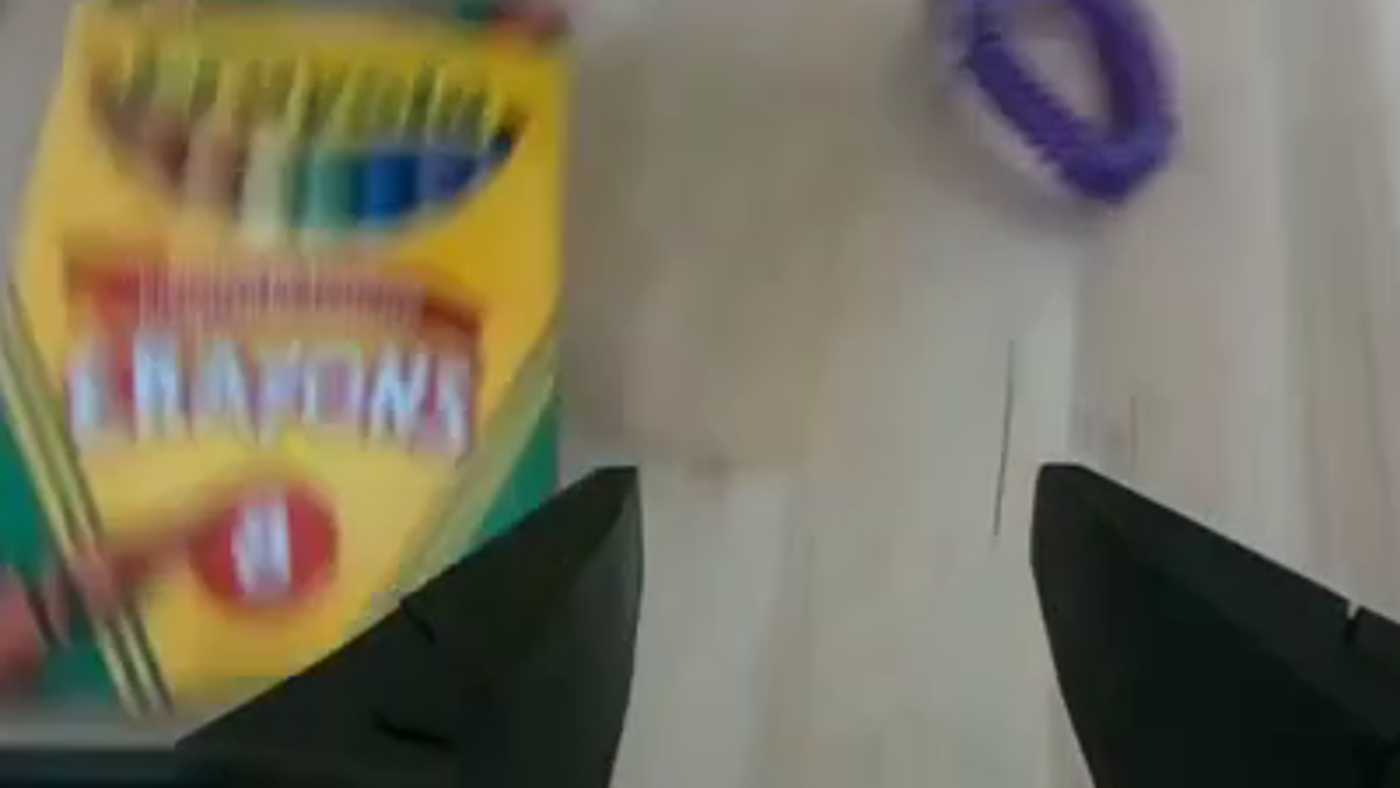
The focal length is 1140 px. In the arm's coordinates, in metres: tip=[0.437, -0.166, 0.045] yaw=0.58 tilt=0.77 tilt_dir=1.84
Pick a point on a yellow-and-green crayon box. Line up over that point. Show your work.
Yellow-and-green crayon box: at (271, 425)
Where the gripper would land: (698, 586)
Gap right in the image ≈ -0.058 m
Gap up in the image ≈ 0.015 m
Image right, in the arm's axes = (cos(yaw), sin(yaw)) = (cos(0.58), sin(0.58)) = (0.836, 0.548)
Image up, in the arm's axes = (-sin(yaw), cos(yaw)) = (-0.548, 0.836)
Move = gap right × image right + gap up × image up = -0.058 × (0.836, 0.548) + 0.015 × (-0.548, 0.836) = (-0.057, -0.019) m
Goal = tip + move = (0.437, -0.166) + (-0.057, -0.019) = (0.380, -0.185) m
Length of the move = √((-0.057)² + (-0.019)²) = 0.060 m
Lined up to begin with (within 0.02 m)? 0.060 ≥ 0.02, so no
